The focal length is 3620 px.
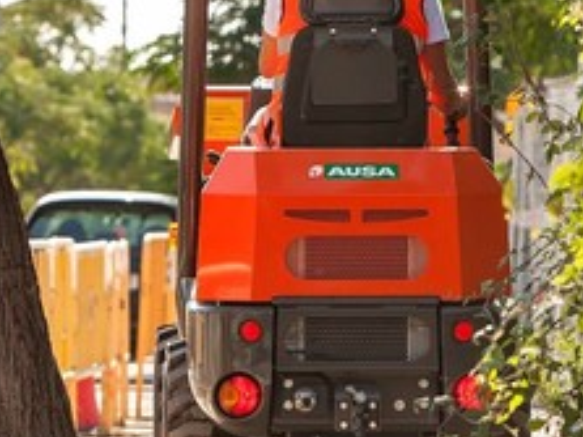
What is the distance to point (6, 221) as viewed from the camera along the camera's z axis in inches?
471

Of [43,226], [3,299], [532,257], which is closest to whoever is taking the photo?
[532,257]

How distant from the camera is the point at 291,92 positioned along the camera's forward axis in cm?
1198

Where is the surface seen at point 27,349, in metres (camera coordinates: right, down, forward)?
(-0.87, 0.43, 12.03)

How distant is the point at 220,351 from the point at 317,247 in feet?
1.59

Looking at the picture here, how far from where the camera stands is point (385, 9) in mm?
11720

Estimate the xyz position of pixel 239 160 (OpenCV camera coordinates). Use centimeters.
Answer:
(-18, -19, 1223)

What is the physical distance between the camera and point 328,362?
40.6ft

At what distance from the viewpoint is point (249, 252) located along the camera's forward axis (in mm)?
12308

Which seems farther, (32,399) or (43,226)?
(43,226)

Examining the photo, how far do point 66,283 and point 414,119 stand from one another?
1050 cm

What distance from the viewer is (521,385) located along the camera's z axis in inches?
318

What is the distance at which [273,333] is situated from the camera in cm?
1237

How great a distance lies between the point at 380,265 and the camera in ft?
40.6

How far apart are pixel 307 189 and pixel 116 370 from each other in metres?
12.9

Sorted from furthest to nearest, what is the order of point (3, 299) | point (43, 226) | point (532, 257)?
point (43, 226) → point (3, 299) → point (532, 257)

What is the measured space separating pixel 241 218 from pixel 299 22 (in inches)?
31.8

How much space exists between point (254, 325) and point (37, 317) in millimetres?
764

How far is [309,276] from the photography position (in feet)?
40.7

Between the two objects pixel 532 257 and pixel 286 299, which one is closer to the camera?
pixel 532 257

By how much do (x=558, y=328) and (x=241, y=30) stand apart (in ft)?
95.3

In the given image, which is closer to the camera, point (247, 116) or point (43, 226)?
point (247, 116)

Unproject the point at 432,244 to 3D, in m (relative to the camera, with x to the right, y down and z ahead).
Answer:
(0.48, 0.09, 12.36)
